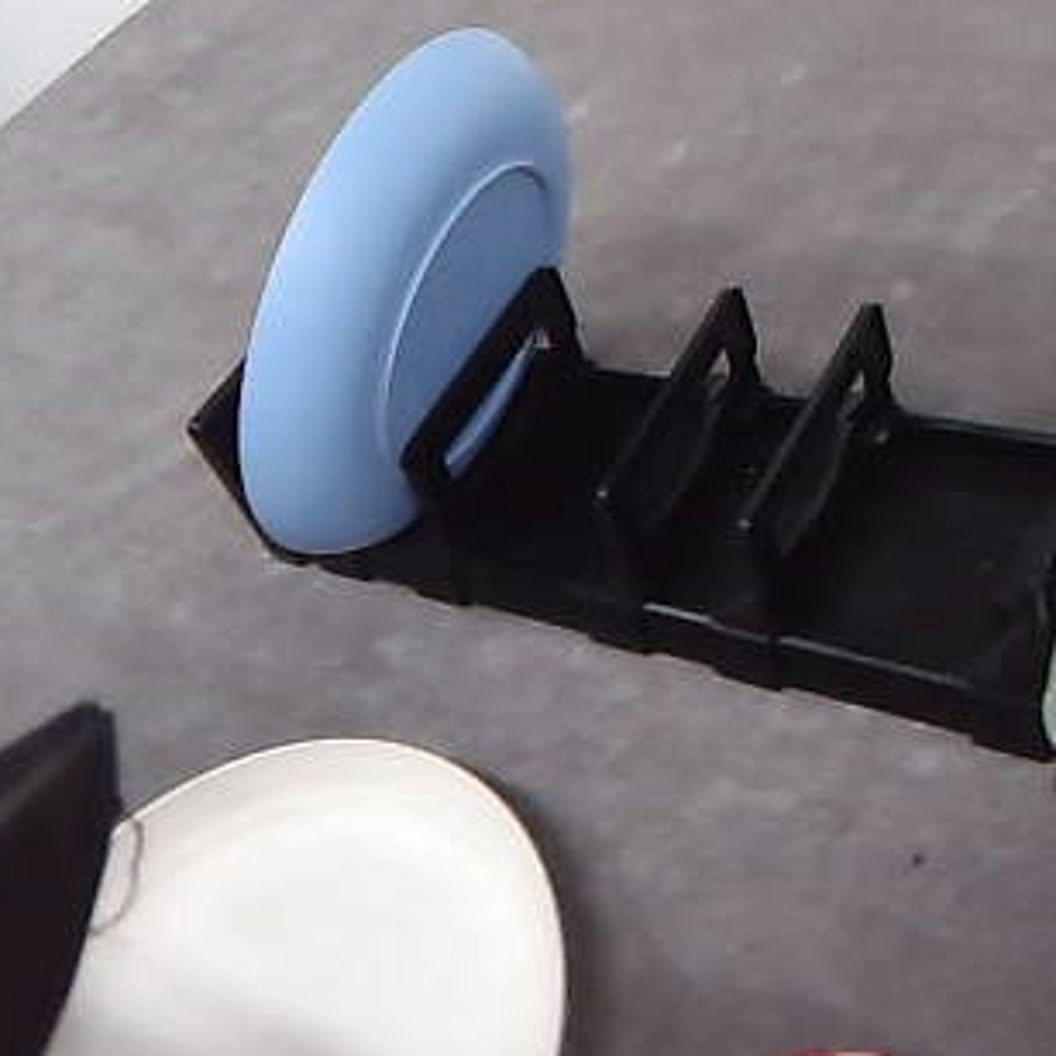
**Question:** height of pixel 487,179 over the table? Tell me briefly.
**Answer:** Its height is 0.142 metres.

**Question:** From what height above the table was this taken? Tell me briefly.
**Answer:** It's 0.424 metres up.

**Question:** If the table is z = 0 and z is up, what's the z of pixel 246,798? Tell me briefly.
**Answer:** It's 0.016 metres up.

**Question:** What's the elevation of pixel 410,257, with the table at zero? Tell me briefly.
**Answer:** Its height is 0.146 metres.

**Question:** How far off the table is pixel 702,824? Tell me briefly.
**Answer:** It's 0.000 metres up.

